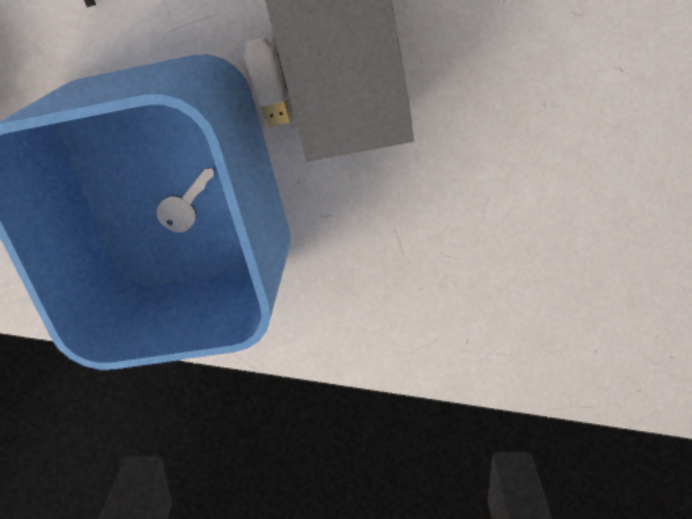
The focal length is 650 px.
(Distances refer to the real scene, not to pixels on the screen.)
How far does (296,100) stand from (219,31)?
0.077m

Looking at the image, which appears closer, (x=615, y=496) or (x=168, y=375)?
(x=615, y=496)

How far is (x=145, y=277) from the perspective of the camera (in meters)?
0.403

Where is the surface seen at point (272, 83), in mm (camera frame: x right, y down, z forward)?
(-38, -90, 334)

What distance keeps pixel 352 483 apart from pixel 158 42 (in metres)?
0.585

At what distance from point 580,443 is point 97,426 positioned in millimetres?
632

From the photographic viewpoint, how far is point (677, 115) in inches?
13.45

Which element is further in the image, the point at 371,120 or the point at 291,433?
the point at 291,433

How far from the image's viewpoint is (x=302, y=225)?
0.384 meters

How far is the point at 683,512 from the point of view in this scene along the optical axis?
0.811 meters

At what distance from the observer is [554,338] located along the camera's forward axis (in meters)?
0.413

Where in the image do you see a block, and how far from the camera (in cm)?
(342, 75), 28.2 cm

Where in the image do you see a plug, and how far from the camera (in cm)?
(266, 80), 33.4 cm

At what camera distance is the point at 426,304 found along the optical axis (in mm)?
406

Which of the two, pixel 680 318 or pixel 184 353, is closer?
pixel 184 353

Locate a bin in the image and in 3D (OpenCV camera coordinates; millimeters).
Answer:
(111, 223), at (-139, -21, 386)

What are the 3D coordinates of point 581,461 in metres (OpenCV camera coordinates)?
(0.312, 0.268, 0.863)

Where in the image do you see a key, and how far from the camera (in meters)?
(183, 206), 0.375 meters

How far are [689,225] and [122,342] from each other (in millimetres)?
324

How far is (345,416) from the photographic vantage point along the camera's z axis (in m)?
0.869

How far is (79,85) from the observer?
327 mm
